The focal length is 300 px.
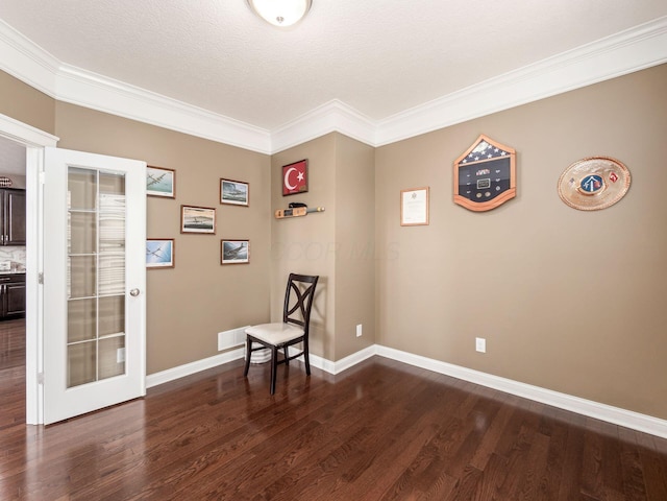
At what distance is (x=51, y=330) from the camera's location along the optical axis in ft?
7.72

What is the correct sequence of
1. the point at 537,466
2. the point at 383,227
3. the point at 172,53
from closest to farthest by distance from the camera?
the point at 537,466
the point at 172,53
the point at 383,227

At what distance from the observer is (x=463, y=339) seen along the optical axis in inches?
120

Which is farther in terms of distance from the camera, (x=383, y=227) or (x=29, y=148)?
(x=383, y=227)

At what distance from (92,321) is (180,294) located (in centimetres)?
75

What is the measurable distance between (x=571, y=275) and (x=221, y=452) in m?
2.96

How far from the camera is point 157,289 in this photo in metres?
3.00

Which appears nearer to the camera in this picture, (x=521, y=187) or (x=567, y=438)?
(x=567, y=438)

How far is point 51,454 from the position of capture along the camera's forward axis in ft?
6.50

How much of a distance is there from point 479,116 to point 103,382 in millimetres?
4154

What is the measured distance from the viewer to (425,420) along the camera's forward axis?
2.39m

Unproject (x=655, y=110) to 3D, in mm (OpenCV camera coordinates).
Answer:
(2278, -993, 2139)

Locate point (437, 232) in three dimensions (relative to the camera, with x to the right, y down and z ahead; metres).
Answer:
(1.11, -0.19, 3.23)

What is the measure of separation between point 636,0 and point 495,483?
302cm

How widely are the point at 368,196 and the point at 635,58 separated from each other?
2421mm

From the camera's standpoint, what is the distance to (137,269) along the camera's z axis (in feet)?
8.97

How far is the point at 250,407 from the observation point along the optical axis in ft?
8.45

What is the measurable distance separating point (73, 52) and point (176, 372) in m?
2.90

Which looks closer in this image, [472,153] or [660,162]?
[660,162]

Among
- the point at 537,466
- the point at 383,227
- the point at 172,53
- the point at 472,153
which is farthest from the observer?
the point at 383,227

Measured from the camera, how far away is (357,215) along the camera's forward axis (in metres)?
3.54

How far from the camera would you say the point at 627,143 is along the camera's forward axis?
2.22 m

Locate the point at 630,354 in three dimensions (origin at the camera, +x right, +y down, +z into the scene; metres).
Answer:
(2.19, 0.77, 2.23)
